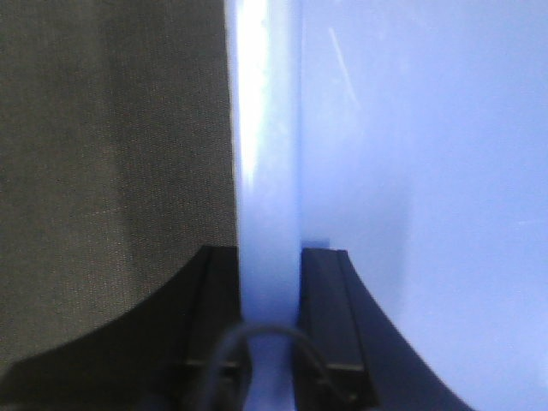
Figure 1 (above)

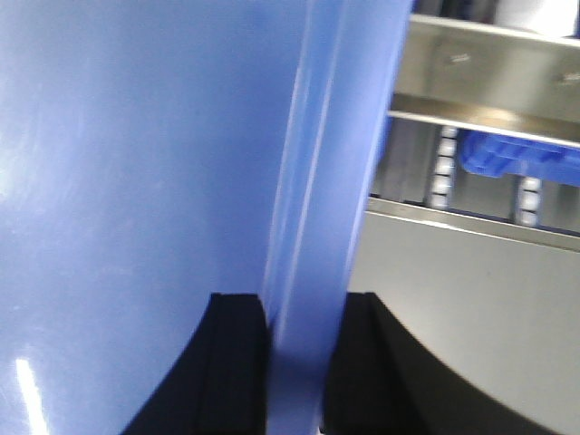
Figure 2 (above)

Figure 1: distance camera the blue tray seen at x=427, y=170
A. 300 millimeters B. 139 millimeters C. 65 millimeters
B.
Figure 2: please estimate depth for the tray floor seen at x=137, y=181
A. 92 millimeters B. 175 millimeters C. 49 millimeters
B.
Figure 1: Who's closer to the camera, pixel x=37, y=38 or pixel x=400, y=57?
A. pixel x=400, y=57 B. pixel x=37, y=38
A.
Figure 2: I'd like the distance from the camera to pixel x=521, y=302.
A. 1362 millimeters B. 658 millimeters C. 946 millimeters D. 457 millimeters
C.
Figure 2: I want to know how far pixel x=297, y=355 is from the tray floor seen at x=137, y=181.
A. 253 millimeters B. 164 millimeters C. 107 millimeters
C.
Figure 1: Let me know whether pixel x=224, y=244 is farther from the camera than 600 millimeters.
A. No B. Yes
A.
